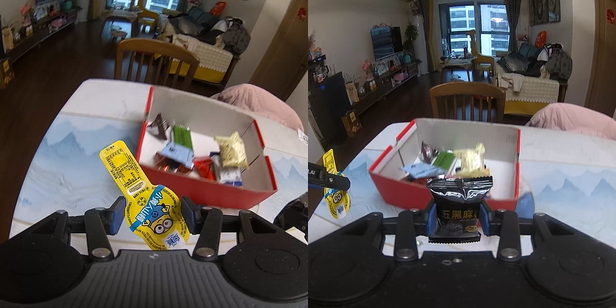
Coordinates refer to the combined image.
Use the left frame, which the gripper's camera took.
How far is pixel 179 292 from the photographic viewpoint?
4.1 cm

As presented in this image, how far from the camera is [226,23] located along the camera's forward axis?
62.12 inches

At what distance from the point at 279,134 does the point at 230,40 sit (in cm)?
155.2

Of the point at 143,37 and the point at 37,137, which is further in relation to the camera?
the point at 143,37

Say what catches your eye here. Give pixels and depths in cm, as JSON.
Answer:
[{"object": "pale blue mountain-print tablecloth", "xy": [68, 166], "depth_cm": 34.1}]

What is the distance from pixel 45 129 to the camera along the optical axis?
1270mm

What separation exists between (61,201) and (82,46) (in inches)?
114.61

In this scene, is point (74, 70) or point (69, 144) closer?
point (69, 144)

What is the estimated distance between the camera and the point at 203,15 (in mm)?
2420

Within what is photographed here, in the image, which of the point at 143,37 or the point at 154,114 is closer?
the point at 154,114

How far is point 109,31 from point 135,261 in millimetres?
3982

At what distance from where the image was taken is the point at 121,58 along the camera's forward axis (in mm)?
842

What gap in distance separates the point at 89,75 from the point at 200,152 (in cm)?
187.4

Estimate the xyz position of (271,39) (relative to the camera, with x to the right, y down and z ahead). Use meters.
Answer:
(1.426, -1.405, 1.459)

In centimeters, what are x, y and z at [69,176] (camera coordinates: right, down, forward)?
(-17.0, 4.5, 32.8)

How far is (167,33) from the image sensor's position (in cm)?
204.3

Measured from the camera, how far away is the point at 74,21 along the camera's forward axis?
2.918 m

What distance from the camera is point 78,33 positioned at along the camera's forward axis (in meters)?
2.736
